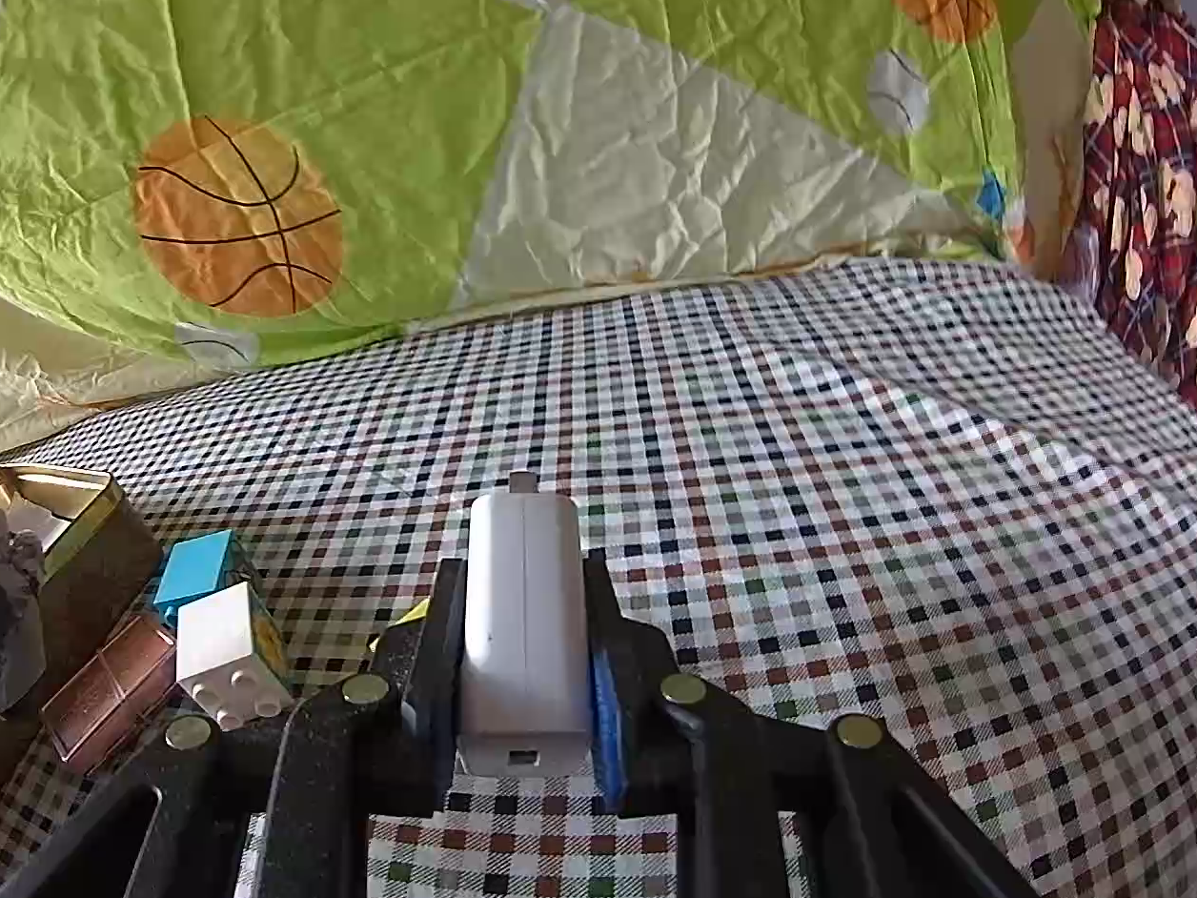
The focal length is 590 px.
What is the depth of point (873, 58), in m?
0.300
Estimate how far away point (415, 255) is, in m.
0.377
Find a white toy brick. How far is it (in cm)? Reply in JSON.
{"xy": [230, 651], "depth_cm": 16.7}
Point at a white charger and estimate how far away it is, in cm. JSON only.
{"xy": [522, 618], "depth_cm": 9.3}
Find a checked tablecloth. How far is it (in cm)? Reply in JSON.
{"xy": [844, 532], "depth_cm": 19.5}
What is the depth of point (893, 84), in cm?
30.9
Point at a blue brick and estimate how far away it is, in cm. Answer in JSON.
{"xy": [196, 565], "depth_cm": 20.8}
